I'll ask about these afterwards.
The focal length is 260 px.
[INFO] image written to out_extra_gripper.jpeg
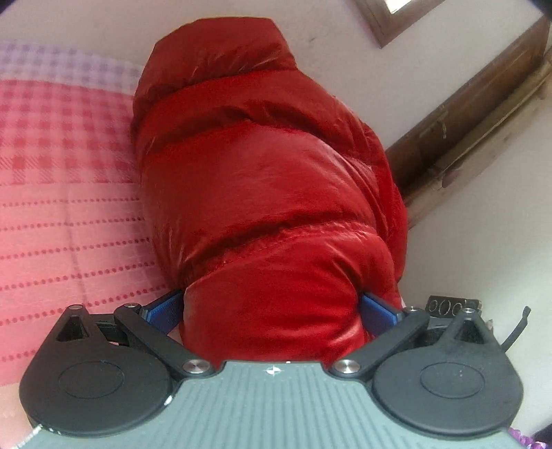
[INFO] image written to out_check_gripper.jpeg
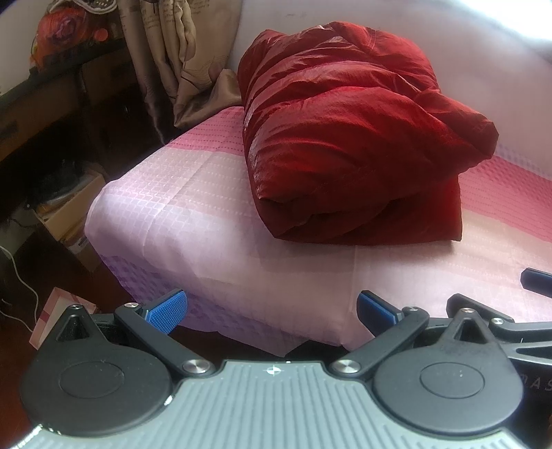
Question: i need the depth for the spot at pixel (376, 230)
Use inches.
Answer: around 11.6 inches

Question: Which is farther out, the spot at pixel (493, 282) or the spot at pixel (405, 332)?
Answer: the spot at pixel (493, 282)

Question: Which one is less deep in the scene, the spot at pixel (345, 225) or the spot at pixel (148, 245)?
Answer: the spot at pixel (345, 225)

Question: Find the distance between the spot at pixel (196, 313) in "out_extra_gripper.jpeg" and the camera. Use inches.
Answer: around 4.7 inches

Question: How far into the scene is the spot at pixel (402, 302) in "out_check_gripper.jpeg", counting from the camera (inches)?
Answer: around 10.0 inches

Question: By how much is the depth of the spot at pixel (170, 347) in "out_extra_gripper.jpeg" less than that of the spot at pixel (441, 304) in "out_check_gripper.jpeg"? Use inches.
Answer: 6.9 inches

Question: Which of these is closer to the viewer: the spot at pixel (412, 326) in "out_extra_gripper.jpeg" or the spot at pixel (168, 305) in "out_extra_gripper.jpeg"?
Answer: the spot at pixel (412, 326) in "out_extra_gripper.jpeg"

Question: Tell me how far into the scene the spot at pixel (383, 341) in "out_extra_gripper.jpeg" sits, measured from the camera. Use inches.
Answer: around 2.9 inches

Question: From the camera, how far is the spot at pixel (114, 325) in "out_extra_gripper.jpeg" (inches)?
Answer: around 3.2 inches

